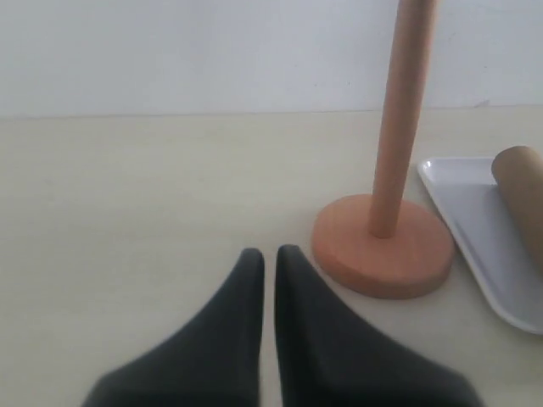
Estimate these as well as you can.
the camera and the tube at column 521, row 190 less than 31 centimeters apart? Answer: No.
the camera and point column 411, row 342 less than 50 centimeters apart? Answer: Yes.
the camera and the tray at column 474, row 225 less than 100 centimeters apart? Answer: Yes.
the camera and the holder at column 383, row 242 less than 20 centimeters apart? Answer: No.
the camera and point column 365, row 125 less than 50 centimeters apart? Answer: No.
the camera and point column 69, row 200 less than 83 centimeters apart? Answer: Yes.
